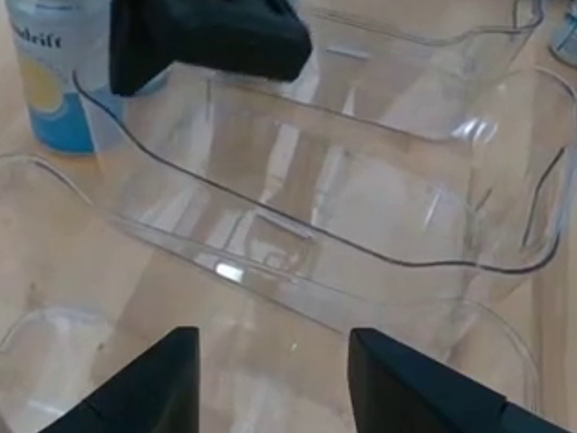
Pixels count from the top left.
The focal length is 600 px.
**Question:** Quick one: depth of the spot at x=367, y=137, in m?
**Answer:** Looks like 0.47 metres.

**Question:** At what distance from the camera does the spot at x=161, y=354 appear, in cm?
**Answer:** About 9 centimetres from the camera.

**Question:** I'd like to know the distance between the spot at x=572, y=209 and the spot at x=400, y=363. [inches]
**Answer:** approx 16 inches

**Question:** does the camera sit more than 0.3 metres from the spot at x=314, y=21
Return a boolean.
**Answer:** True

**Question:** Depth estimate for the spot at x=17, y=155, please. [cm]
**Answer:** Somewhere near 40 centimetres.

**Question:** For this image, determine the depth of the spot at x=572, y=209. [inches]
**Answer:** 18 inches.

